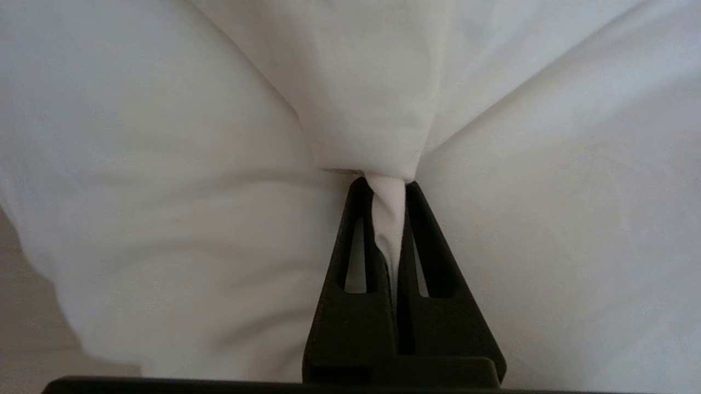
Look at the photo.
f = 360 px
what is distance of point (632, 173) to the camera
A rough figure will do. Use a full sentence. Point (632, 173) lies at roughly 6 inches from the camera.
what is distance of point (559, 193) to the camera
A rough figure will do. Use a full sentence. Point (559, 193) lies at roughly 6 inches from the camera.
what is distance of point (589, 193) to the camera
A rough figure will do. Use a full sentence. Point (589, 193) lies at roughly 6 inches from the camera.
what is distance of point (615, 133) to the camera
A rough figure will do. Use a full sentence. Point (615, 133) lies at roughly 6 inches from the camera.
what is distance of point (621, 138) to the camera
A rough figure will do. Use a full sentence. Point (621, 138) lies at roughly 6 inches from the camera.
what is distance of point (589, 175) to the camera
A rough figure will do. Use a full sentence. Point (589, 175) lies at roughly 6 inches from the camera.
